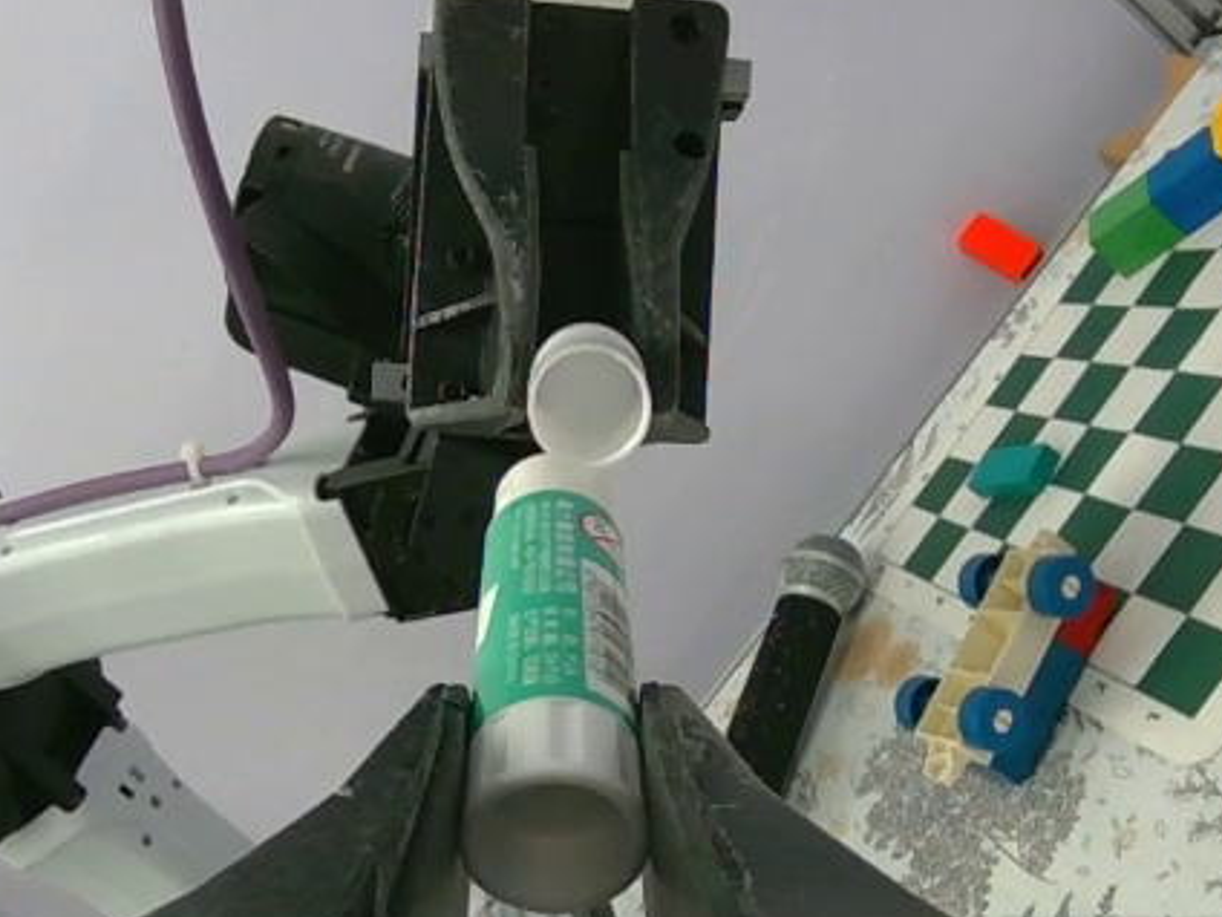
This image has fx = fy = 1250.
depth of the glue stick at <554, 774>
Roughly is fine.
12 cm
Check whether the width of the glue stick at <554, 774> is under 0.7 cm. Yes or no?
no
